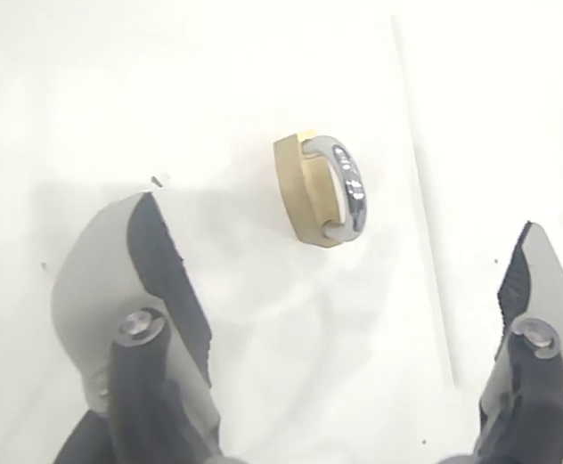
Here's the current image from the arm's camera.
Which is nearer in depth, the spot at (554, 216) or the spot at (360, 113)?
The spot at (360, 113)
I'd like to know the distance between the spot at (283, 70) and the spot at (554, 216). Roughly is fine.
18 centimeters
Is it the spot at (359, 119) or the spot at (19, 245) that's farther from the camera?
The spot at (359, 119)
